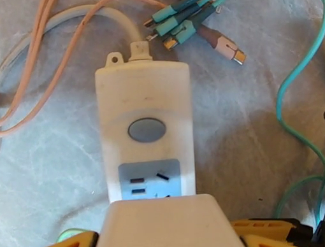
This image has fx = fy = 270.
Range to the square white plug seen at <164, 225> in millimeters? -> 92 millimetres
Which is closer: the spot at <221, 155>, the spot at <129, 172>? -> the spot at <129, 172>
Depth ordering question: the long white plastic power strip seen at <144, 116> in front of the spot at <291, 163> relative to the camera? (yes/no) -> yes
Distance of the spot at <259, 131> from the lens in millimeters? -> 177 millimetres
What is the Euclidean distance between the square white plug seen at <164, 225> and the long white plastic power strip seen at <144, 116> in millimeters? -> 65 millimetres
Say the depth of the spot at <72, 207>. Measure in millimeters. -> 178 millimetres
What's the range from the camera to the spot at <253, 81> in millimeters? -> 172 millimetres
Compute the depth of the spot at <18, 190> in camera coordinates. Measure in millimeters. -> 174 millimetres
